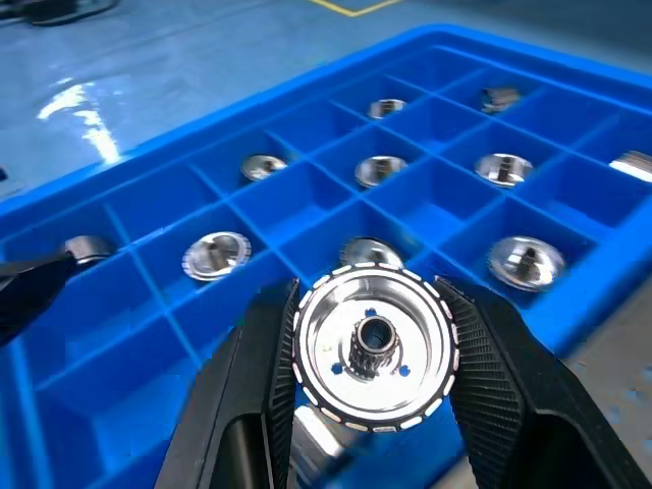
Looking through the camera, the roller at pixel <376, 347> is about 0.08 m away.
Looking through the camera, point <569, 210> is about 0.24 m away.
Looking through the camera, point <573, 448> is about 0.06 m away.
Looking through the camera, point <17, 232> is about 0.21 m away.
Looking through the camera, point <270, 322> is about 0.08 m away.
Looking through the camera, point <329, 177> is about 0.24 m away.
